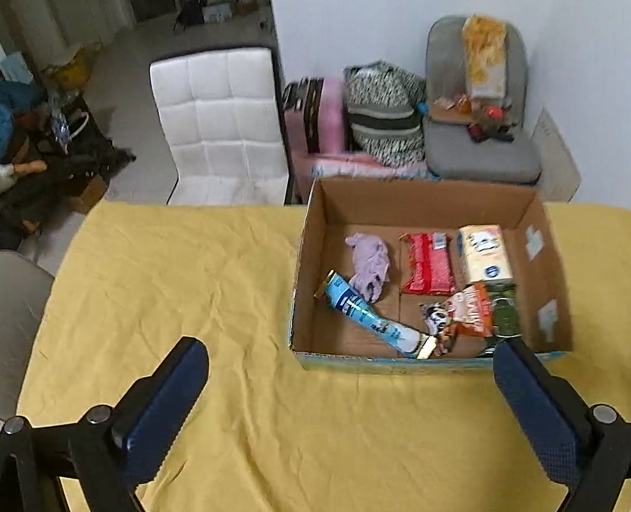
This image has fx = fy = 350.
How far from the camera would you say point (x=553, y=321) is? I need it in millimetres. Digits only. 365
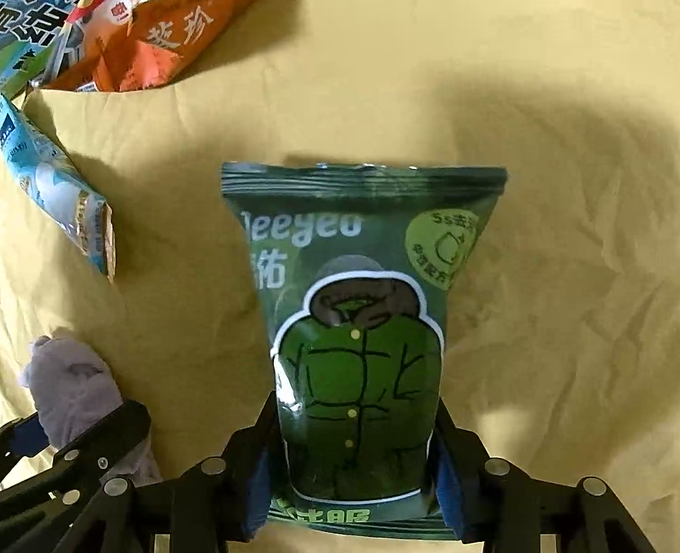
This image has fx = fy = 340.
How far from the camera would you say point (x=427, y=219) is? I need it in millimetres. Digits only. 79
